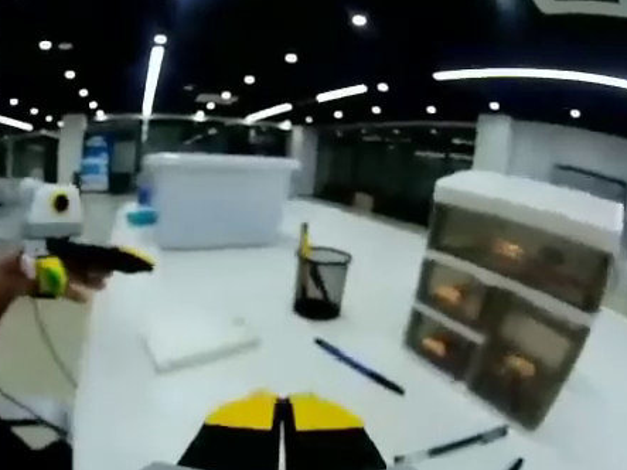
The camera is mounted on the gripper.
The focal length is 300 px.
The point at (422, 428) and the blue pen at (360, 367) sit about 0.11m from each other.
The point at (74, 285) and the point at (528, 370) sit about 0.52m from each other.
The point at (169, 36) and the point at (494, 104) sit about 5.07m from each other.
